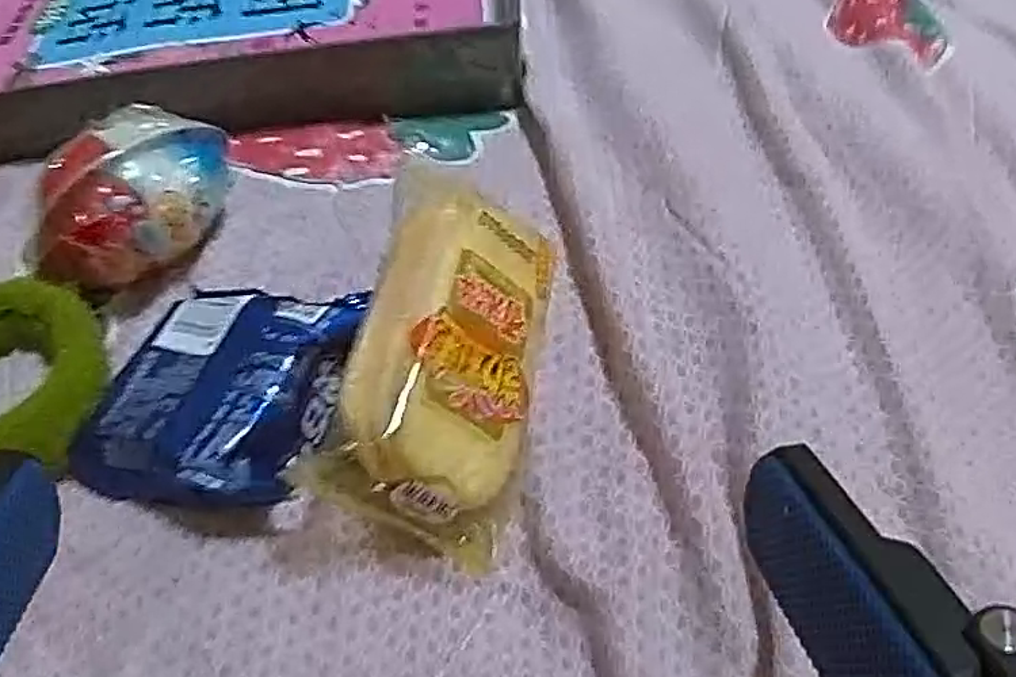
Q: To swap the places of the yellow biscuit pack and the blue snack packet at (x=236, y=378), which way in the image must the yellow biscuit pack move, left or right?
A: left
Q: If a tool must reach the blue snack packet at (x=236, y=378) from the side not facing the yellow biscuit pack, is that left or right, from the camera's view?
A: left
